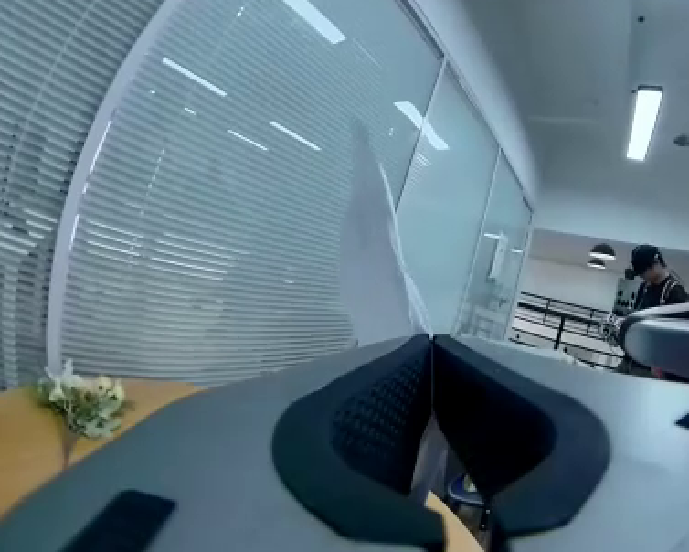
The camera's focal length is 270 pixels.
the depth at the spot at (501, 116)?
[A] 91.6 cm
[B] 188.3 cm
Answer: [B] 188.3 cm
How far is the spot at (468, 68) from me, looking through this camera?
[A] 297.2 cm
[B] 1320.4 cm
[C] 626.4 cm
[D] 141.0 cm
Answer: [D] 141.0 cm
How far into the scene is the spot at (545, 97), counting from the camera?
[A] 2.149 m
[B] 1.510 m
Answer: [A] 2.149 m
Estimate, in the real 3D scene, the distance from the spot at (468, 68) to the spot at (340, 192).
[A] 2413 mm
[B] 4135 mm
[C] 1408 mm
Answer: [C] 1408 mm
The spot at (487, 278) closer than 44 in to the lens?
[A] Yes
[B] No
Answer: [B] No
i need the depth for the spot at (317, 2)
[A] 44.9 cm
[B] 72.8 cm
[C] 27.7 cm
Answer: [B] 72.8 cm
